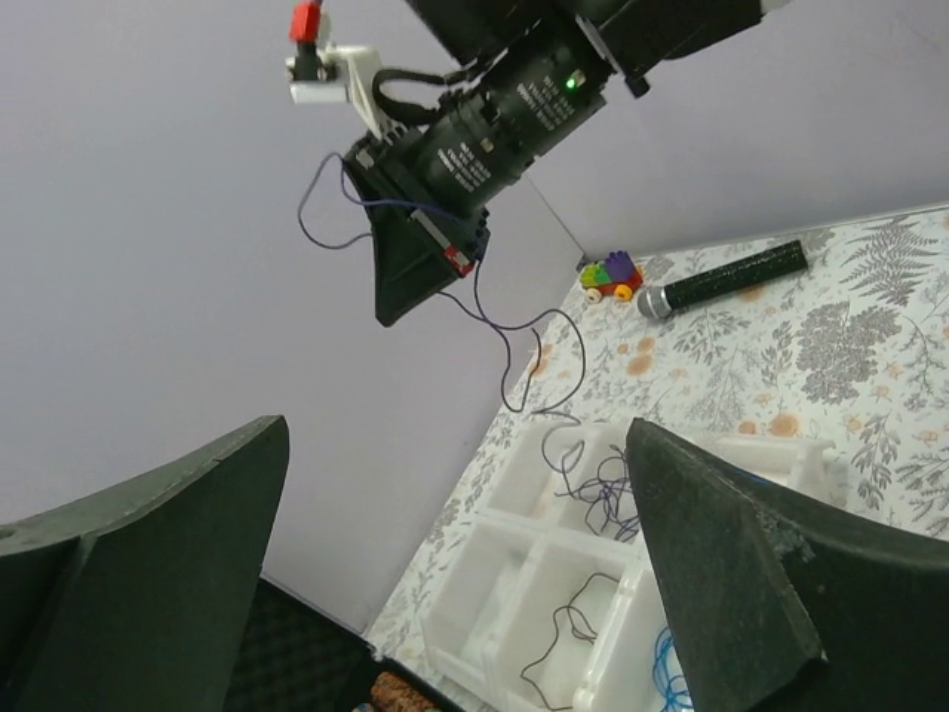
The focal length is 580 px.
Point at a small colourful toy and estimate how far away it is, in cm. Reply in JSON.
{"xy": [614, 275], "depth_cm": 96.0}
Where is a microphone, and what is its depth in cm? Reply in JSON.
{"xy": [657, 303], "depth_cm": 85.7}
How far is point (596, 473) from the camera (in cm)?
68.9
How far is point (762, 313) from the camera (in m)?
0.765
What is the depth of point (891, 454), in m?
0.548
